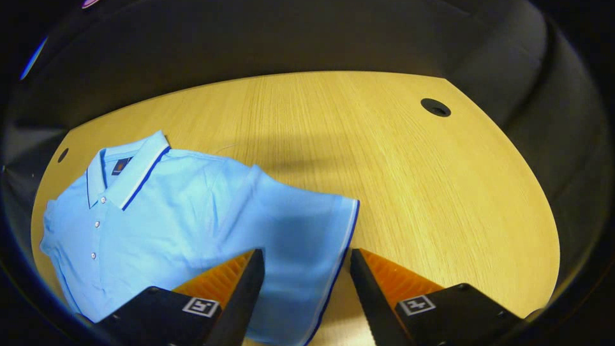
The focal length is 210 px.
How far from the sleeve seen at <311, 250> is the surface at <286, 50> in cm? Digits only.
32.1
How far from the table seen at <406, 186> is the shirt seen at <177, 230> in cm? Digits only.
21.0
How far from the light wood-grain tabletop seen at <342, 141> is the surface at <192, 241> in cm? Digits only.
18.0
How far from the surface at <345, 229> is the surface at <431, 116> in cm? Digits only.
21.9
